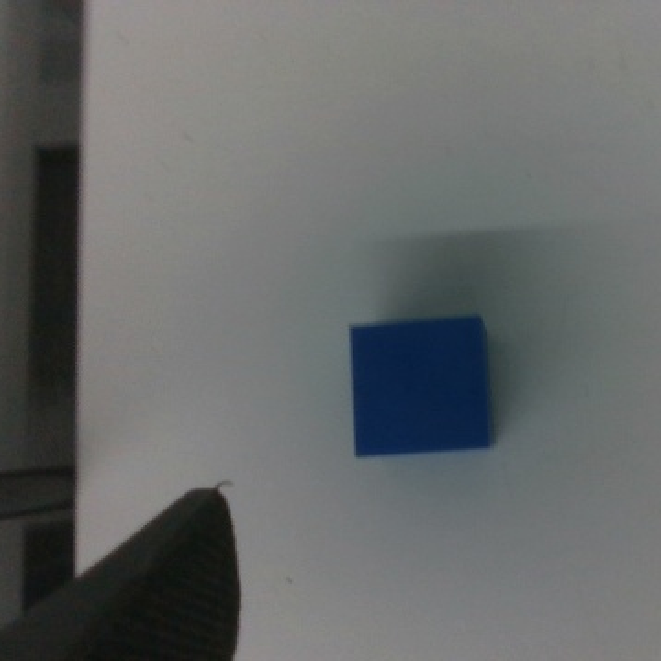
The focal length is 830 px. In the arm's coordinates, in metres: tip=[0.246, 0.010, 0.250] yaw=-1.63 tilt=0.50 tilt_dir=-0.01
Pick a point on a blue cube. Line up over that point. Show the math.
Blue cube: at (417, 358)
Where the gripper would land: (487, 478)
Error right in the picture ≈ -0.024 m
Error up in the picture ≈ 0.045 m
Picture right, in the arm's axes = (cos(yaw), sin(yaw)) = (cos(-1.63), sin(-1.63)) = (-0.059, -0.998)
Picture up, in the arm's axes = (-sin(yaw), cos(yaw)) = (0.998, -0.059)
Move = error right * picture right + error up * picture up = -0.024 * (-0.059, -0.998) + 0.045 * (0.998, -0.059) = (0.046, 0.021) m
New position = tip + move = (0.246, 0.010) + (0.046, 0.021) = (0.292, 0.031) m
Length of the move = sqrt(0.046^2 + 0.021^2) = 0.051 m
Lined up before the move (within 0.02 m)? 0.051 >= 0.02, so no
